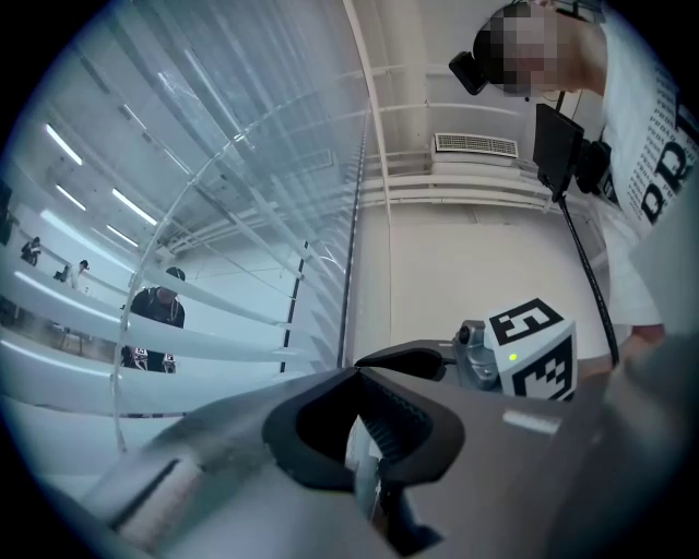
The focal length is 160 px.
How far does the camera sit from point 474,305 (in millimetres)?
1455

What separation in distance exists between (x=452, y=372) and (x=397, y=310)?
1.498 meters

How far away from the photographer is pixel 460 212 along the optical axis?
6.293 feet

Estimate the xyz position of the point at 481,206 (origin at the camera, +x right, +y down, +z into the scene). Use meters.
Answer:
(1.873, -1.070, 1.922)

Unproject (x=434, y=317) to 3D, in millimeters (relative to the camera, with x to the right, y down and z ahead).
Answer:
(795, 358, 1484)

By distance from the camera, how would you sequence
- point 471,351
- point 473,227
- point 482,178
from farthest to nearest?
point 473,227 > point 482,178 > point 471,351

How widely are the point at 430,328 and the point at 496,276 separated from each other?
1019 millimetres

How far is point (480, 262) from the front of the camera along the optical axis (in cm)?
161.4

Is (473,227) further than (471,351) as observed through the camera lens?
Yes

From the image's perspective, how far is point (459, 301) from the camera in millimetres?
1495

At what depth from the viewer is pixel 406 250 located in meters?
1.794

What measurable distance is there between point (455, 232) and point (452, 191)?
1.631 ft

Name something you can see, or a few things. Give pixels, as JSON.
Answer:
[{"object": "thin pale rod", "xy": [363, 464]}]

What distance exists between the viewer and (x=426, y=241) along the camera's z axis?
5.911 feet

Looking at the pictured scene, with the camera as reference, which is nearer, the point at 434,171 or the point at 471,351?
the point at 471,351

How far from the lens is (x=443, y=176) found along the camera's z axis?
1.456 m

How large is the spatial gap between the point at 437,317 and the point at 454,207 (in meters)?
1.559

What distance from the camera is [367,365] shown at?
163 mm
